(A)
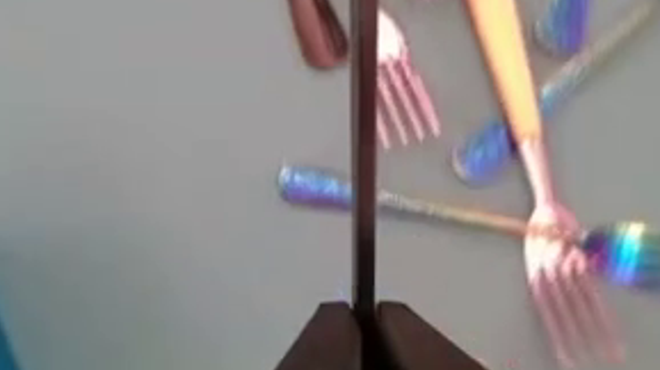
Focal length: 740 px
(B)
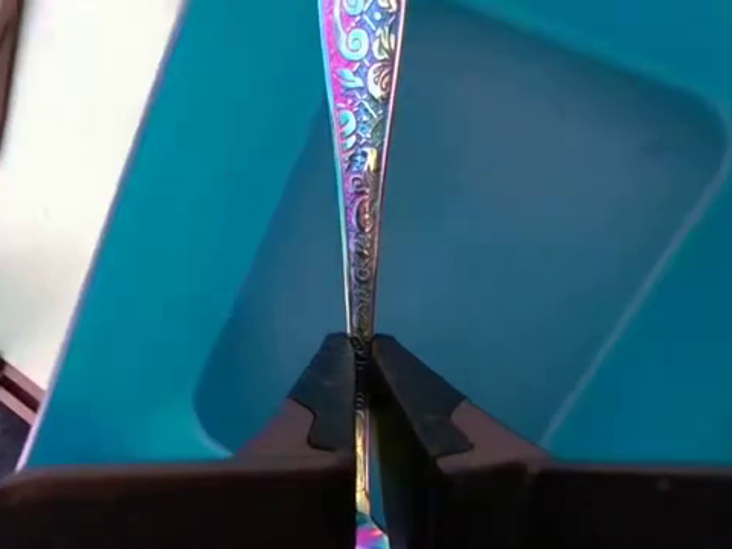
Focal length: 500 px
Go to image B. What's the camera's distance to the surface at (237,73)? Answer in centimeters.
That's 11.6cm.
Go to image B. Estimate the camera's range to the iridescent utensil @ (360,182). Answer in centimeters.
That's 9.1cm.
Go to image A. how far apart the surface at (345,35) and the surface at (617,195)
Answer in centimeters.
About 13.1cm, straight-line.
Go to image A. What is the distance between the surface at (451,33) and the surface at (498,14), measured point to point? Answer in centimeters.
Close to 2.1cm.
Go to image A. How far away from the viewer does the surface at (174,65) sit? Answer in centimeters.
The camera is 31.9cm from the surface at (174,65).
